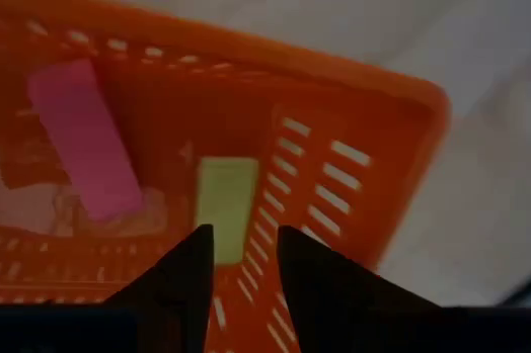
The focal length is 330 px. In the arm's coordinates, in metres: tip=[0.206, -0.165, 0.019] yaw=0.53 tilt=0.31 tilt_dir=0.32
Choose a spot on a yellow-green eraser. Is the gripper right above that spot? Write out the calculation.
Yellow-green eraser: at (226, 195)
Where the gripper would land: (227, 209)
Gap right in the picture ≈ -0.001 m
Gap up in the picture ≈ 0.006 m
Picture right, in the arm's axes = (cos(yaw), sin(yaw)) = (cos(0.53), sin(0.53)) = (0.863, 0.506)
Picture up, in the arm's axes = (-sin(yaw), cos(yaw)) = (-0.506, 0.863)
Move = gap right × picture right + gap up × picture up = -0.001 × (0.863, 0.506) + 0.006 × (-0.506, 0.863) = (-0.004, 0.005) m
Target = tip + move = (0.206, -0.165) + (-0.004, 0.005) = (0.202, -0.160) m
Length of the move = √((-0.004)² + 0.005²) = 0.006 m
Lined up (within 0.02 m)? 0.006 < 0.02, so yes
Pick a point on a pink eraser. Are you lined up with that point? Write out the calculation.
Pink eraser: at (84, 137)
Where the gripper would land: (227, 209)
Gap right in the picture ≈ -0.049 m
Gap up in the picture ≈ 0.032 m
Picture right, in the arm's axes = (cos(yaw), sin(yaw)) = (cos(0.53), sin(0.53)) = (0.863, 0.506)
Picture up, in the arm's axes = (-sin(yaw), cos(yaw)) = (-0.506, 0.863)
Move = gap right × picture right + gap up × picture up = -0.049 × (0.863, 0.506) + 0.032 × (-0.506, 0.863) = (-0.058, 0.003) m
Target = tip + move = (0.206, -0.165) + (-0.058, 0.003) = (0.148, -0.162) m
Length of the move = √((-0.058)² + 0.003²) = 0.058 m
Lined up (within 0.02 m)? 0.058 ≥ 0.02, so no
